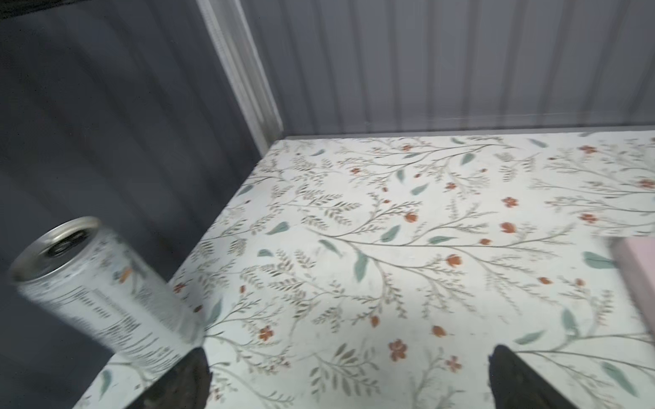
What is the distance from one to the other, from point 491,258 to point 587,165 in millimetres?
193

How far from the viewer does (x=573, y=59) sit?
1.200ft

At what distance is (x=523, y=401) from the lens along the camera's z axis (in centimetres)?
7.3

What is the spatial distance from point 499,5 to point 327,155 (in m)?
0.311

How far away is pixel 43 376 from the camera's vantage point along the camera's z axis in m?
0.295

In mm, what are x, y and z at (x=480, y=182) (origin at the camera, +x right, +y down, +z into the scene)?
(200, -27, 356)

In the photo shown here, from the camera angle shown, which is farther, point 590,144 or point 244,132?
point 244,132

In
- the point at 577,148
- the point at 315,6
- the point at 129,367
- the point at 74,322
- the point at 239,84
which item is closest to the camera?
the point at 74,322

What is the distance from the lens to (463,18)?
14.96 inches

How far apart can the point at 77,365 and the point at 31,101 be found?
0.248m

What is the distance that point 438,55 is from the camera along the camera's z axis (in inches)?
16.55

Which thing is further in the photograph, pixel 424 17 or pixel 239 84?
pixel 239 84

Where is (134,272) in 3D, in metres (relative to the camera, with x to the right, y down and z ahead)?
(-0.146, 0.049, 0.229)

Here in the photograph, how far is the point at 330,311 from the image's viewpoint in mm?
284

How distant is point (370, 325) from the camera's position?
0.863 feet

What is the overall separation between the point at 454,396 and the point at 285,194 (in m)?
0.313

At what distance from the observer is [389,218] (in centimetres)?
35.1

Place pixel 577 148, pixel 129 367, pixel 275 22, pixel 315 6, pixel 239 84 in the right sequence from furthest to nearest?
pixel 239 84, pixel 275 22, pixel 315 6, pixel 577 148, pixel 129 367

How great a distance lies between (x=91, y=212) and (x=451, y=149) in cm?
46.3

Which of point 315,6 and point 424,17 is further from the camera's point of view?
point 315,6

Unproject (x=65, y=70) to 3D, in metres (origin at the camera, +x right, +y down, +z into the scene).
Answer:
(-0.263, -0.128, 0.306)

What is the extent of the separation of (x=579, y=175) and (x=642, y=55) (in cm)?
18.2

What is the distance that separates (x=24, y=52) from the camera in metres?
0.279
